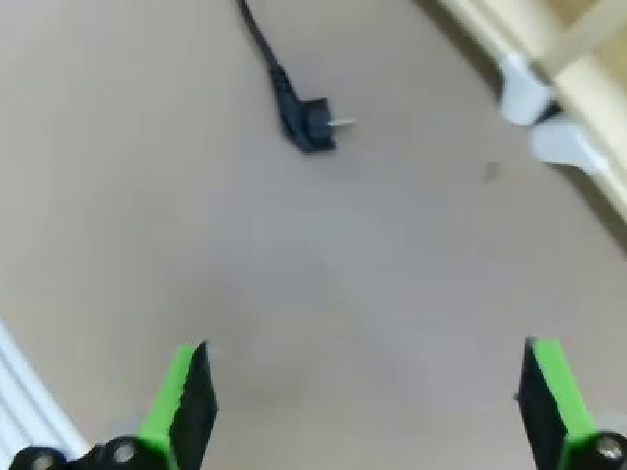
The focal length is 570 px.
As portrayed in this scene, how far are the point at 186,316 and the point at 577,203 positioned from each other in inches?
12.00

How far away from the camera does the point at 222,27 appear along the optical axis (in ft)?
1.344

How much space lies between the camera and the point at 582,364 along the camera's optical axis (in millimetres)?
392

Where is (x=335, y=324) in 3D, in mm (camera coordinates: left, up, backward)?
(-15, -61, -384)

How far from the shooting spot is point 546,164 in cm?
41.1

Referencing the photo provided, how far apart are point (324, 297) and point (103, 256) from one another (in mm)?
157

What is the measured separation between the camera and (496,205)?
404 millimetres

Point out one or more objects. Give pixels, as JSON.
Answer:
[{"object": "cable", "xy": [300, 116]}]

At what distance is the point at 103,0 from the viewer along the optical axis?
407 millimetres

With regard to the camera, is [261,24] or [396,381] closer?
[396,381]

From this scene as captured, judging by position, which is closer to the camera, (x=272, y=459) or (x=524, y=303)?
(x=272, y=459)

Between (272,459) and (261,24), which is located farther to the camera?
(261,24)

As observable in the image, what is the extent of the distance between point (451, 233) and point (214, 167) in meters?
0.175

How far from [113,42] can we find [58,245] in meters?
0.160

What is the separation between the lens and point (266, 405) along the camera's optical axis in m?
0.373

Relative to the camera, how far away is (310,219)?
393 mm

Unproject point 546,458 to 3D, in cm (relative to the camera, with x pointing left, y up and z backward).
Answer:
(-4.9, -4.8, -10.7)

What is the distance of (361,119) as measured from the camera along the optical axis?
1.333ft
